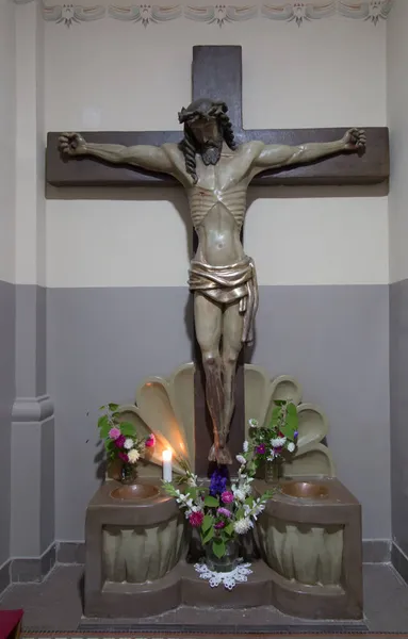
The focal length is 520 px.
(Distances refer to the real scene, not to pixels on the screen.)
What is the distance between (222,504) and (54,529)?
870 millimetres

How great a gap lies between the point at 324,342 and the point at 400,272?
0.46m

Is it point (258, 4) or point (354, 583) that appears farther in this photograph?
point (258, 4)

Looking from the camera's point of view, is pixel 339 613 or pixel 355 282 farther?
pixel 355 282

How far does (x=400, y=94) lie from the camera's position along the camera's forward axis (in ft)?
7.59

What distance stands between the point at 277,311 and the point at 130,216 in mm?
831

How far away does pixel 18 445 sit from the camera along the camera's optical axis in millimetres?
2266

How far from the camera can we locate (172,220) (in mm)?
2475

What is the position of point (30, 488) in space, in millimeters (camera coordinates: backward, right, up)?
(-2260, -755, -734)

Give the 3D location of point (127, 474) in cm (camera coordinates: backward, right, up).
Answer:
(-225, -33, -67)

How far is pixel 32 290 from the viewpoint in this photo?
2338 millimetres

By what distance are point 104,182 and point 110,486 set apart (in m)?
1.36

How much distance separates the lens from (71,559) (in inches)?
94.4

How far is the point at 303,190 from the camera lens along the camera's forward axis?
2.48 metres

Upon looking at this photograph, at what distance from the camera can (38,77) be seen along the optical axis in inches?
94.7

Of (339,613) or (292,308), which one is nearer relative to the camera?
(339,613)

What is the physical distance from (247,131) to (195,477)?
156 centimetres

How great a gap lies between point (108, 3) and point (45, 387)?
186 centimetres

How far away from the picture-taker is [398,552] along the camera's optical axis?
7.52 ft

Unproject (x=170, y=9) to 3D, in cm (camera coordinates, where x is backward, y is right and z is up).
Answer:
(-250, -16, 149)

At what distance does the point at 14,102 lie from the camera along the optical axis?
234cm
